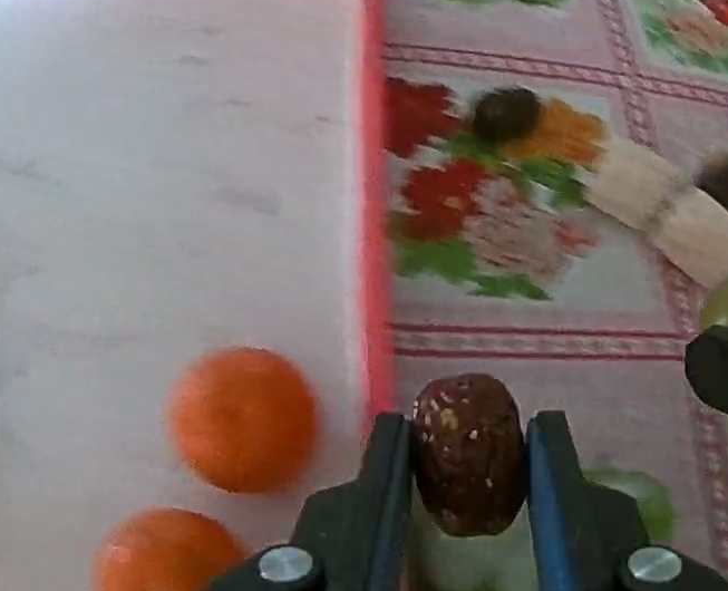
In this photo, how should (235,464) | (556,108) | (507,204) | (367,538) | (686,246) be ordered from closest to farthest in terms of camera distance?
(367,538), (235,464), (686,246), (507,204), (556,108)

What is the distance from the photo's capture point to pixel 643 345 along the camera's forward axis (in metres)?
0.202

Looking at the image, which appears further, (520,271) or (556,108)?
(556,108)

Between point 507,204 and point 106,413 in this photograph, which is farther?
point 507,204

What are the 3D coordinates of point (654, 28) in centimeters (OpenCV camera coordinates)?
(13.4, -12.5, 28.2)

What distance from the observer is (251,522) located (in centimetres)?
16.8

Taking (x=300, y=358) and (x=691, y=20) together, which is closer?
(x=300, y=358)

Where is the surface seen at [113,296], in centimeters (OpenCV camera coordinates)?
(-7.5, 0.1, 19.5)

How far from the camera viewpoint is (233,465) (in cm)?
15.0

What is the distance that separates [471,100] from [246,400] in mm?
150

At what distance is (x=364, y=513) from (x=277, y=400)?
0.220 feet

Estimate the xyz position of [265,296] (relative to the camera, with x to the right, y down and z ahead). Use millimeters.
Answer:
(-29, 0, 199)

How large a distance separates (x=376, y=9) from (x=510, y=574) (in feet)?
0.610

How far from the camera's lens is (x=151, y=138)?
0.736 feet

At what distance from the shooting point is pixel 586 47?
0.880 ft

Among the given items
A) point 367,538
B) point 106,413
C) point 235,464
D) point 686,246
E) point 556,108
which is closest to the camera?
point 367,538

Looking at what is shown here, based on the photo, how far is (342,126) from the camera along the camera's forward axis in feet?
0.764

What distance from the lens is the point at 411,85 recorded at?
0.814 ft

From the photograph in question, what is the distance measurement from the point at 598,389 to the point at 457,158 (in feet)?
0.304

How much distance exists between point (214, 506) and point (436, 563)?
0.193ft

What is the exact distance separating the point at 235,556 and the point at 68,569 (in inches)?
2.05

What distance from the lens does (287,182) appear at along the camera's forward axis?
0.219 meters

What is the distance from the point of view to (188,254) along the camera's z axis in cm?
20.4
